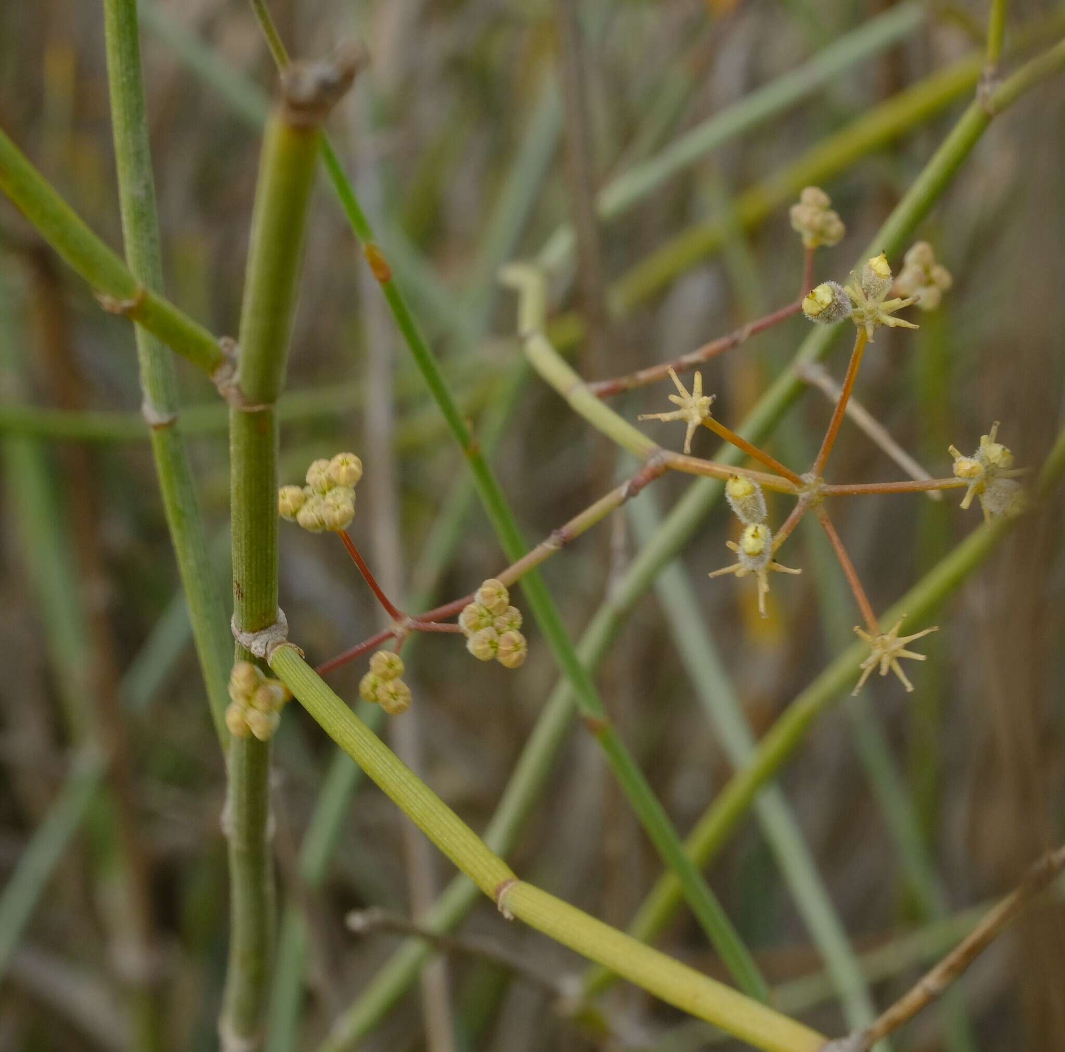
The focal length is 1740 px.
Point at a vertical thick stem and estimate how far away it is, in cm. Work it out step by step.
Location: (257, 507)
Edges: (234, 1043), (286, 74)
Apparent size = √((286 − 234)² + (1043 − 74)²) = 970 px
Real size ≈ 8.2 cm
Distance from the camera = focal length × real size ÷ apparent size = 1740 × 8.2 ÷ 970 = 14.7 cm
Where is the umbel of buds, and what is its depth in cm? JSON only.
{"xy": [858, 299], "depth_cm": 15.6}
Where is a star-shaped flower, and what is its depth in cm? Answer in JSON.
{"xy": [989, 476], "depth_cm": 15.9}
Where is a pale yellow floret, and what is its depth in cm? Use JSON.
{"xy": [755, 560], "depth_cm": 15.6}
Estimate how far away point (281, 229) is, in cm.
12.8
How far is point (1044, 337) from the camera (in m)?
0.164
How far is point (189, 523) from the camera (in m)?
0.182
